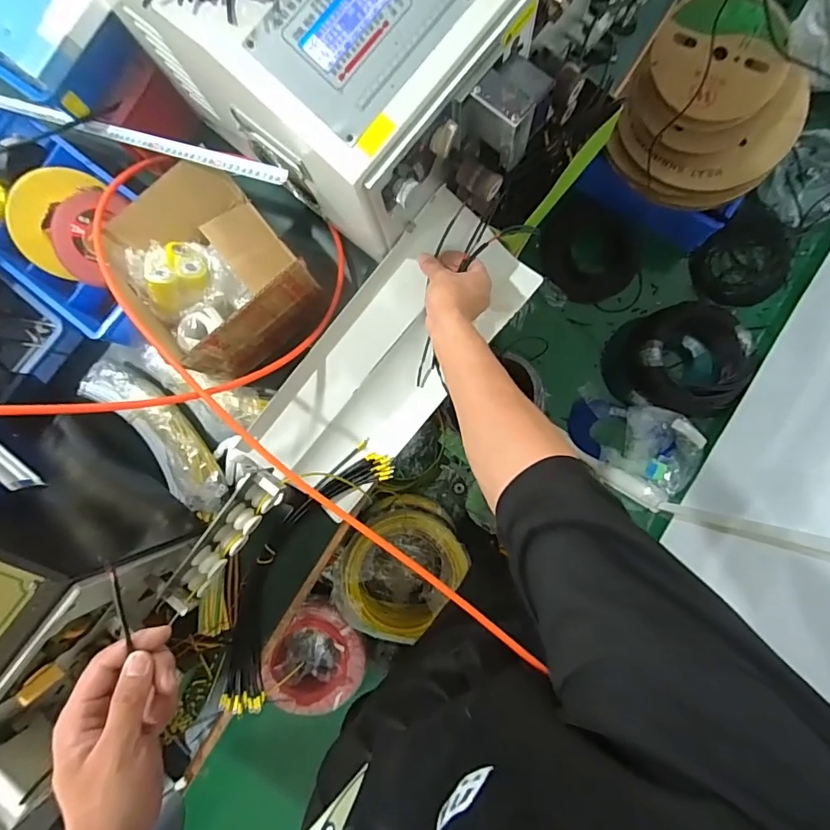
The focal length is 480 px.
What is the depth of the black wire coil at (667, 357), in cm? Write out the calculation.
Edges: (600, 363), (754, 363)
Actual size: about 41.2 cm
Size in the image = 754 - 600 = 154 px
Depth = focal length * actual size / size in the image = 480 * 41.2 / 154 = 128.4 cm
